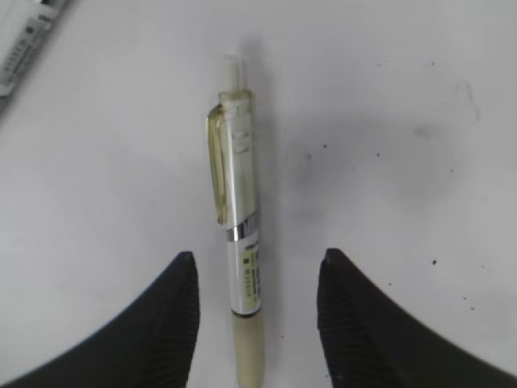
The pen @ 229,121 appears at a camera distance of 127 millimeters.
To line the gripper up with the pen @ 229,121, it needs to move 8 millimeters to the left.
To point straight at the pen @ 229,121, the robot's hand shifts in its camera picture up.
